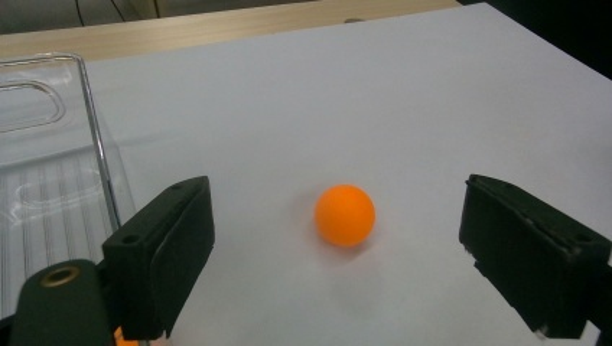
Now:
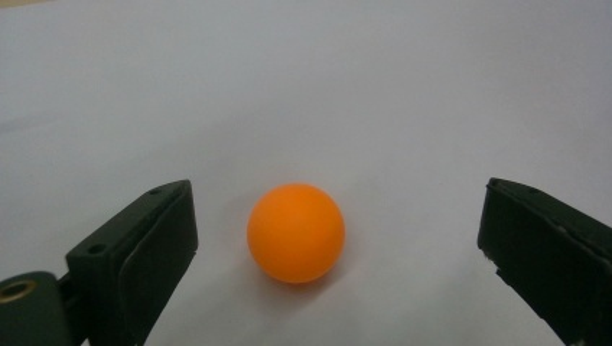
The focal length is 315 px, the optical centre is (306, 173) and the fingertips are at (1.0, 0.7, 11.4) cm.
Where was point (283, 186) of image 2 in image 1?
[336, 187]
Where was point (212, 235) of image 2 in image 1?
[285, 217]
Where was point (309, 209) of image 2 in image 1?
[353, 200]
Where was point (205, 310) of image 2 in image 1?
[284, 260]
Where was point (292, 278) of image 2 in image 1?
[341, 243]
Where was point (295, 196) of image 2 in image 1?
[344, 192]
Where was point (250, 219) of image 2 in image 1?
[315, 206]
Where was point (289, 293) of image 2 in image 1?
[337, 253]
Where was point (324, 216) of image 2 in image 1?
[361, 206]
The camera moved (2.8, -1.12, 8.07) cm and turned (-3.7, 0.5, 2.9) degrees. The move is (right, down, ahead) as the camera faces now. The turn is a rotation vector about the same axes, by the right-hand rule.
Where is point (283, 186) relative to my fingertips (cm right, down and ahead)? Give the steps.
Same point in image 1: (336, 187)
Lens distortion: small
With the camera's turn undone = (336, 187) rotated by (3.7, -0.5, -2.9) degrees = (333, 165)
Parallax in x = 333 − 283 = 50 px
Pixels from centre = 333 − 306 = 27 px
Depth = (focal length × move right − pixels from centre × move ahead) ÷ parallax = (315 × 2.8 − 27 × 8.07) ÷ 50 = (882 − 217.89) ÷ 50 = 664.11 ÷ 50 = 13.3 cm
Right of the camera = (x − centre x) × depth ÷ focal length = (283 − 306) × 13.3 ÷ 315 = -1.0 cm
Down from the camera = (y − centre y) × depth ÷ focal length = (186 − 173) × 13.3 ÷ 315 = 0.5 cm
Offset = (right, down, depth) − fingertips = (-1.0, 0.5, 13.3) − (1.0, 0.7, 11.4) = (-2.0, -0.2, 1.9) cm
Between the fingers? no
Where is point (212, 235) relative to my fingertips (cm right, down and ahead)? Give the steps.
Same point in image 1: (285, 217)
Lens distortion: small
With the camera's turn undone = (285, 217) rotated by (3.7, -0.5, -2.9) degrees = (284, 198)
Parallax in x = 284 − 212 = 72 px
Pixels from centre = 284 − 306 = -22 px
Depth = (focal length × move right − pixels from centre × move ahead) ÷ parallax = (315 × 2.8 − (-22) × 8.07) ÷ 72 = (882 − (-177.54)) ÷ 72 = 1059.54 ÷ 72 = 14.7 cm
Right of the camera = (x − centre x) × depth ÷ focal length = (212 − 306) × 14.7 ÷ 315 = -4.4 cm
Down from the camera = (y − centre y) × depth ÷ focal length = (235 − 173) × 14.7 ÷ 315 = 2.9 cm
Offset = (right, down, depth) − fingertips = (-4.4, 2.9, 14.7) − (1.0, 0.7, 11.4) = (-5.4, 2.2, 3.3) cm
Between the fingers? no
